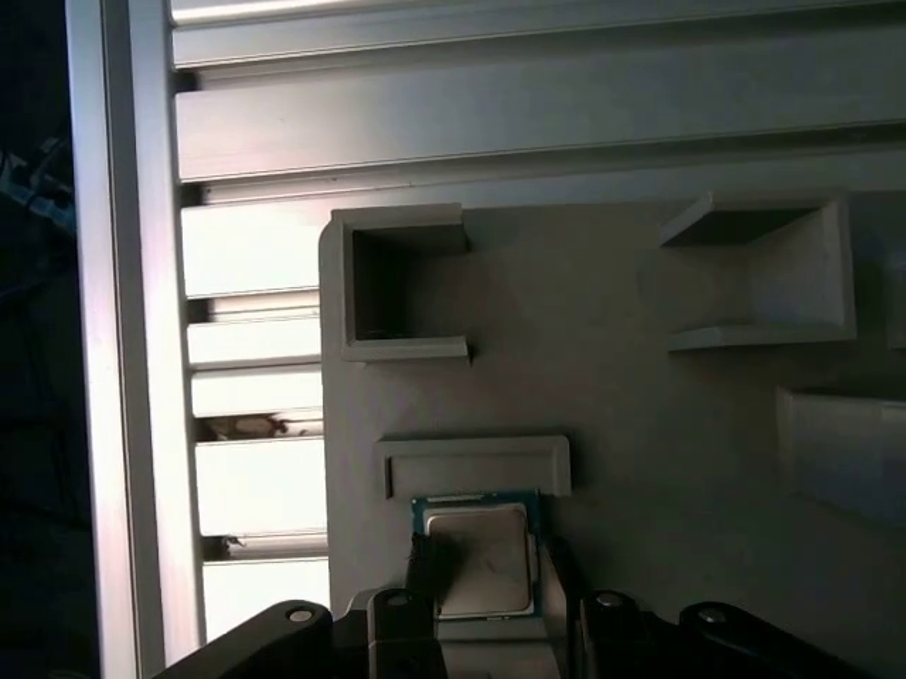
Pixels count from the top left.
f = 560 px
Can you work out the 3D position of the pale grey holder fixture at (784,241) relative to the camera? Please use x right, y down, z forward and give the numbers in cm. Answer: (9.1, -2.9, 15.2)
